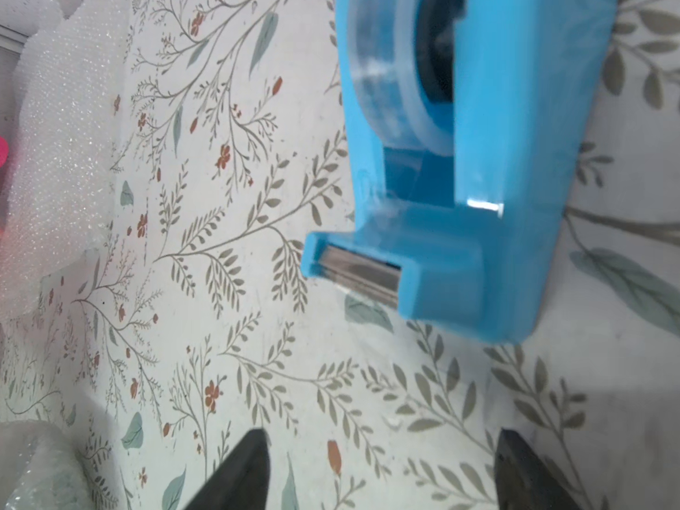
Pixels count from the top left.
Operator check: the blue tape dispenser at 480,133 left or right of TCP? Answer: right
